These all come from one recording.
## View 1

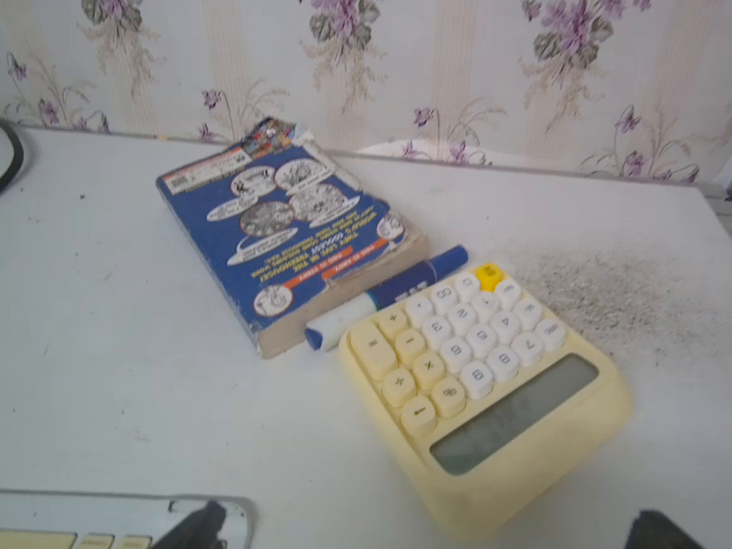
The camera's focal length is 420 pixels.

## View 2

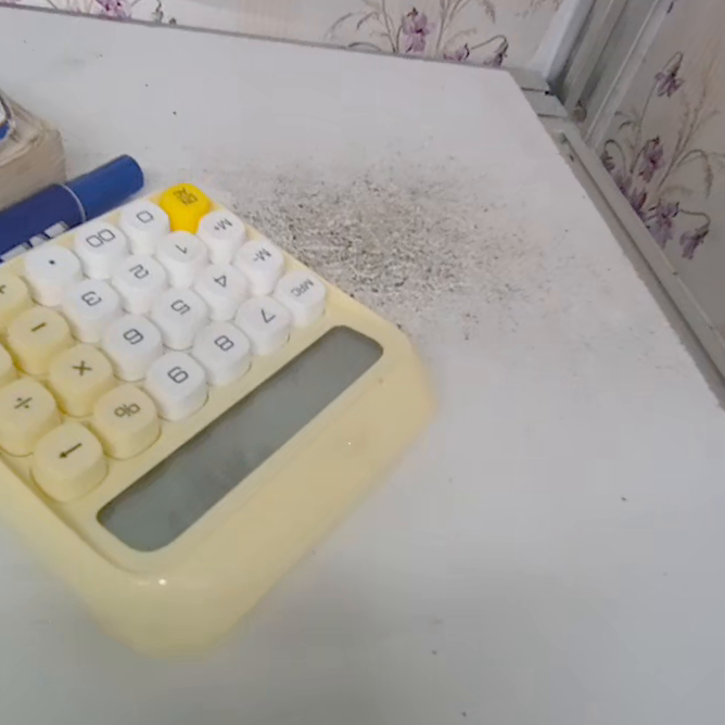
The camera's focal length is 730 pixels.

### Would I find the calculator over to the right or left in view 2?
Left

